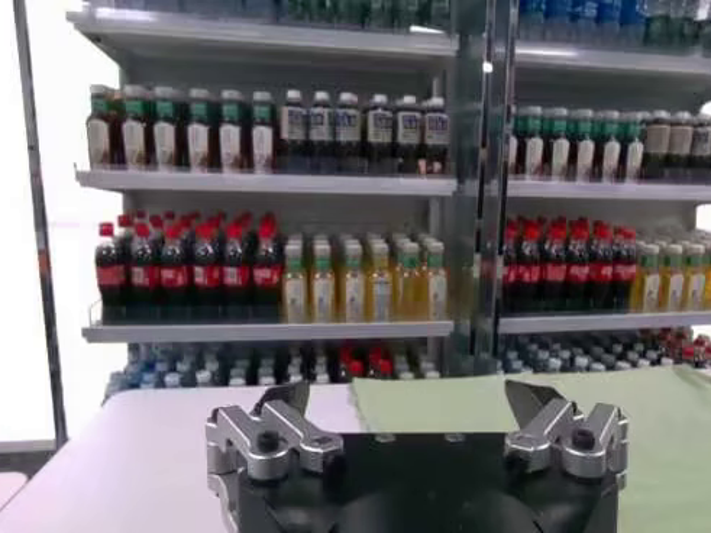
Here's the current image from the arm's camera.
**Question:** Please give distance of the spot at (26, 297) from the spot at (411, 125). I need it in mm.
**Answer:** Around 1453 mm

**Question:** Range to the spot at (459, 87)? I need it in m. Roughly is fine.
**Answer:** Around 1.16 m

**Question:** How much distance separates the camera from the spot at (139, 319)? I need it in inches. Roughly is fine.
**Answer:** Around 45 in

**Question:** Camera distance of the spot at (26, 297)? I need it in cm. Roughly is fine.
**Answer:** Around 170 cm

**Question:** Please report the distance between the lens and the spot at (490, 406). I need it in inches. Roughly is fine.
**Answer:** Around 23 in

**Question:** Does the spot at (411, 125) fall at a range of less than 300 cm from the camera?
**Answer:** Yep

